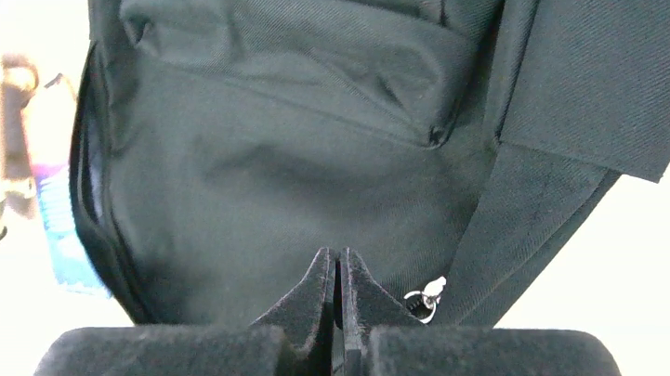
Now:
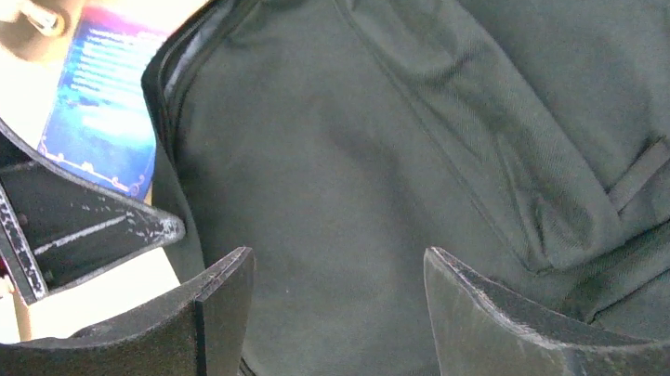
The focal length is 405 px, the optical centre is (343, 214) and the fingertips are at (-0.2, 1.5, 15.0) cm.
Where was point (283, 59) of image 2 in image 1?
[159, 133]
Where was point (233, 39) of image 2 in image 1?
[116, 149]
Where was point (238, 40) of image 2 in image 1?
[119, 147]
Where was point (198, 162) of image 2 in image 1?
[151, 260]
